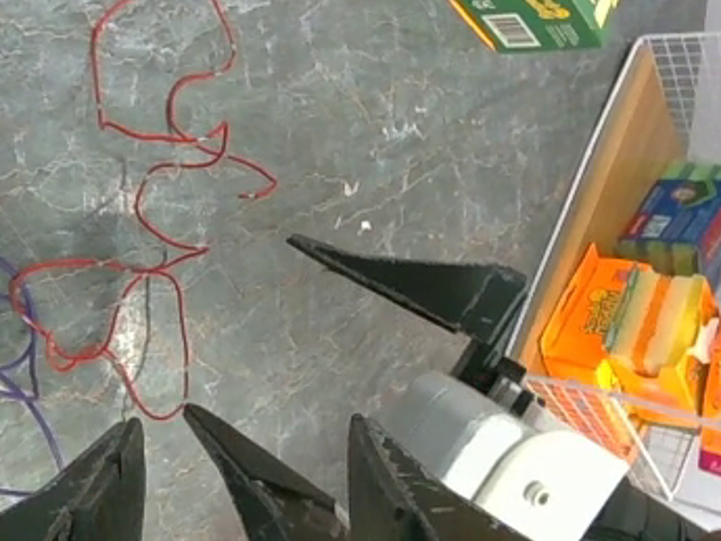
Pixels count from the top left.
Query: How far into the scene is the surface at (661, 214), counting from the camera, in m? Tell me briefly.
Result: Maybe 0.70 m.
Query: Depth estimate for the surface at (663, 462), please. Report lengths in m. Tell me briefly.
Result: Around 0.67 m.
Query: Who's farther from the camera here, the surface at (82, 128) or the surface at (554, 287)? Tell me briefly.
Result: the surface at (554, 287)
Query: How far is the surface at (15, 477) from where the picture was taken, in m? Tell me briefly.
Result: About 0.29 m from the camera.
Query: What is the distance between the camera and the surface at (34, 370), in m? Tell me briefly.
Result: 0.30 m from the camera.
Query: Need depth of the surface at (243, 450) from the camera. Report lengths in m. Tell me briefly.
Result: Estimated at 0.31 m.
